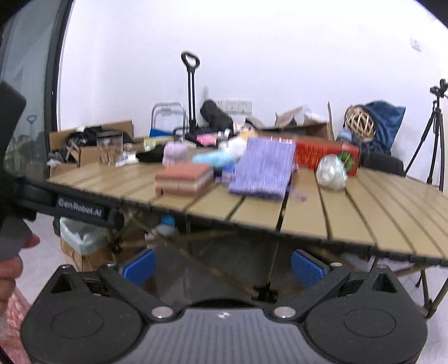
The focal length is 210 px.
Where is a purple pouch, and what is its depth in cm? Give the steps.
Pixel: (263, 171)
Endpoints: (237, 164), (291, 172)
Size in pixels = √((291 − 237)² + (172 − 164)²) = 55 px
Actual size ≈ 9.0 cm
Depth = focal length × actual size ÷ size in pixels = 210 × 9.0 ÷ 55 = 34.4 cm
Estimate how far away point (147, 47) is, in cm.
125.9
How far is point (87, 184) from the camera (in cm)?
37.1
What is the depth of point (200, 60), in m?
1.204
